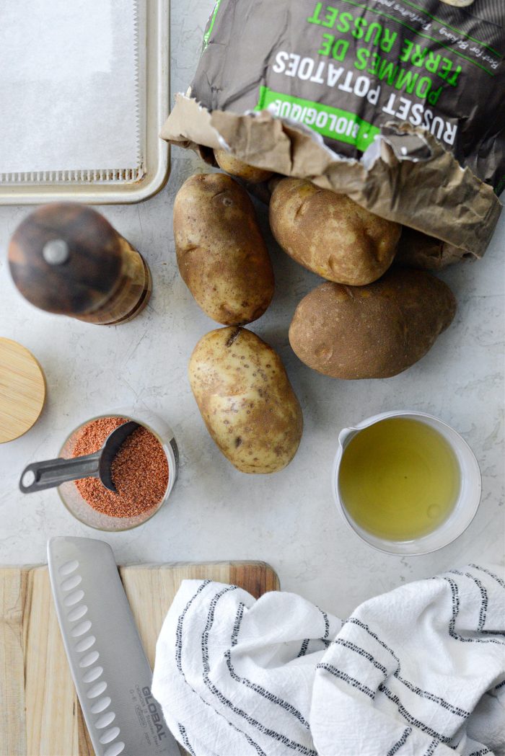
Question: Would you mind estimating how wide the white ceramic pitcher located at [462, 502] is?
(A) 105 mm
(B) 65 mm
Answer: (A)

Question: Guess how far the white ceramic pitcher located at [462, 502] is from the lens.
(A) 2357 mm
(B) 4475 mm
(C) 1242 mm
(D) 654 mm
Answer: (D)

Question: Tell me if the glass jar located at [104, 519] would slide into a 190 mm opening without touching the sides.
(A) Yes
(B) No
Answer: (A)

Question: Do you know how wide the olive oil in pitcher located at [400, 479] is?
(A) 153 mm
(B) 86 mm
Answer: (B)

